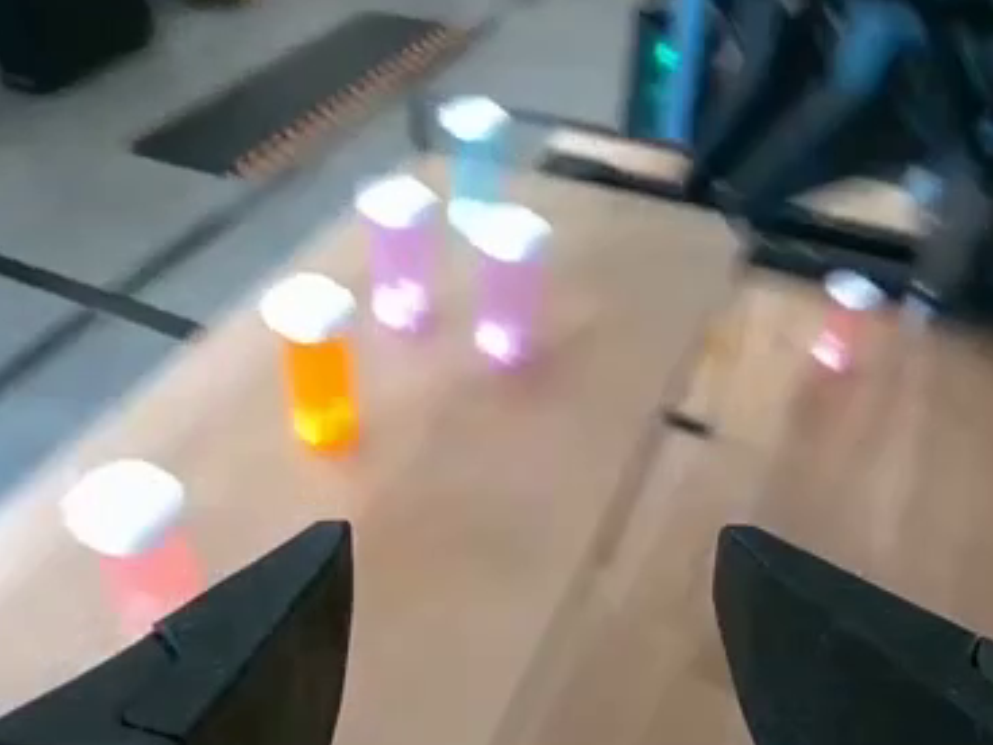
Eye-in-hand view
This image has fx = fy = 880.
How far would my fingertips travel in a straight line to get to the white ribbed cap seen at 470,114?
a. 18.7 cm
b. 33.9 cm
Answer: b
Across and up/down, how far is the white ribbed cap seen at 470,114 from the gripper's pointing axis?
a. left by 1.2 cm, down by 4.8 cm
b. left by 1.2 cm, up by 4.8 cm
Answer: b
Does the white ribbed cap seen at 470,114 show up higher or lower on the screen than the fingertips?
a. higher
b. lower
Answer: a
